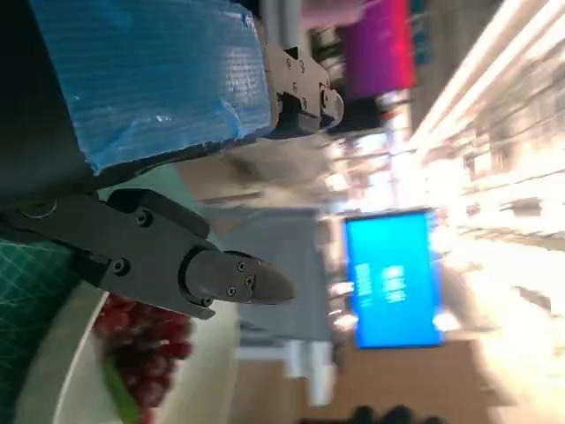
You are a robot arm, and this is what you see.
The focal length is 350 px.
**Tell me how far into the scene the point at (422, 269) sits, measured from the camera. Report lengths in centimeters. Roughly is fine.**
I'd estimate 132 cm.

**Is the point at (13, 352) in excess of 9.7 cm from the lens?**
yes

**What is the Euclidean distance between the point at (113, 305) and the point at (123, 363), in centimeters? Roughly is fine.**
About 5 cm, straight-line.

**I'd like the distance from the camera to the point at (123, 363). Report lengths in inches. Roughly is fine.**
Somewhere near 11 in.

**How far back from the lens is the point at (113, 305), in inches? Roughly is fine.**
The camera is 10 in from the point at (113, 305).

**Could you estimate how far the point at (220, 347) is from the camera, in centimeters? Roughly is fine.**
It's about 41 cm away.

